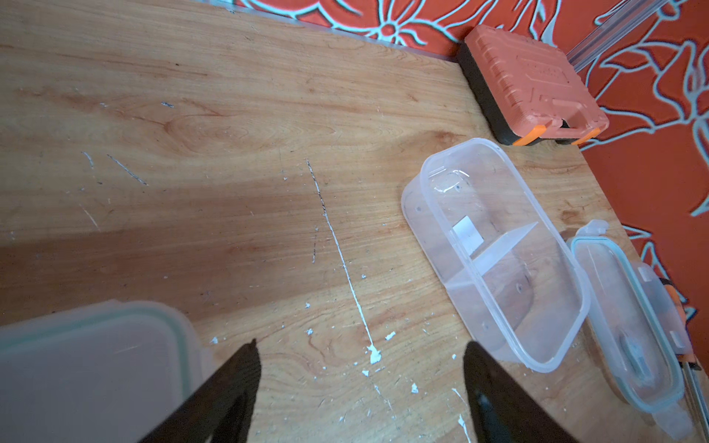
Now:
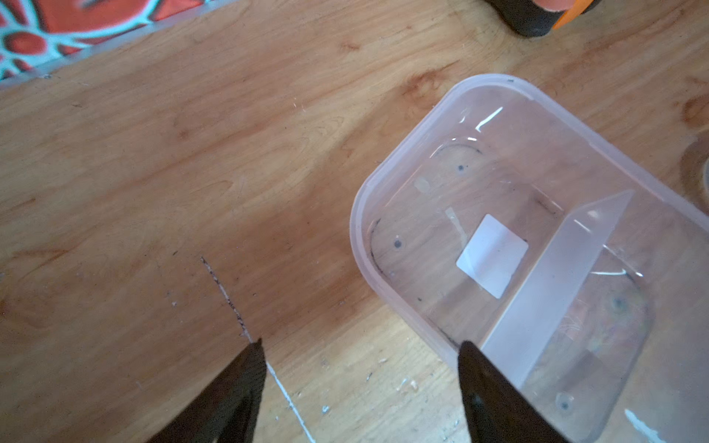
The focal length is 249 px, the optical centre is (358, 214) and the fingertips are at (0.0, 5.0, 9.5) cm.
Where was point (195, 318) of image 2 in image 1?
[296, 193]
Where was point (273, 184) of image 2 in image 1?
[357, 144]
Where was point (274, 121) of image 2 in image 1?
[365, 112]
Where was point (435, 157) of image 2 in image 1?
[446, 175]
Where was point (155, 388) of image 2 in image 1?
[262, 221]
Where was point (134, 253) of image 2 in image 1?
[266, 139]
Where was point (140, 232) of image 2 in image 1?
[272, 129]
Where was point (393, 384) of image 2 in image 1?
[403, 279]
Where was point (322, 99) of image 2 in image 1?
[393, 115]
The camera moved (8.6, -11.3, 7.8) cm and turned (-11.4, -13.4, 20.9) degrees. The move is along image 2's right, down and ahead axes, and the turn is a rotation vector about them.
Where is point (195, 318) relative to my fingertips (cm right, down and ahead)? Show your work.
Match in image 1: (296, 193)
Lens distortion: small
With the camera's turn undone = (296, 193) rotated by (11.4, 13.4, -20.9) degrees = (341, 157)
Parallax in y = 157 − 318 = -161 px
Pixels from centre = 157 − 214 = -57 px
Depth = (focal length × move down − pixels from centre × move ahead) ÷ parallax = (249 × (-11.3) − (-57) × 7.8) ÷ (-161) = (-2813.7 − (-444.6)) ÷ (-161) = -2369.1 ÷ (-161) = 14.7 cm
Right of the camera ≈ -9.7 cm
Down from the camera ≈ 5.8 cm
Offset = (right, down, depth) − fingertips = (-9.7, 5.8, 14.7) − (0.0, 5.0, 9.5) = (-9.7, 0.8, 5.2) cm
Between the fingers? no
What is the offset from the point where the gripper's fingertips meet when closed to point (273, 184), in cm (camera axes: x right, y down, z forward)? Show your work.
Match in image 1: (357, 144)
Lens distortion: small
With the camera's turn undone = (357, 144) rotated by (11.4, 13.4, -20.9) degrees = (380, 80)
Parallax in x = 380 − 273 = 107 px
Pixels from centre = 380 − 358 = 22 px
Depth = (focal length × move right − pixels from centre × move ahead) ÷ parallax = (249 × 8.6 − 22 × 7.8) ÷ 107 = (2141.4 − 171.6) ÷ 107 = 1969.8 ÷ 107 = 18.4 cm
Right of the camera = (x − centre x) × depth ÷ focal length = (273 − 358) × 18.4 ÷ 249 = -6.3 cm
Down from the camera = (y − centre y) × depth ÷ focal length = (184 − 214) × 18.4 ÷ 249 = -2.2 cm
Offset = (right, down, depth) − fingertips = (-6.3, -2.2, 18.4) − (0.0, 5.0, 9.5) = (-6.3, -7.2, 8.9) cm
Between the fingers? no
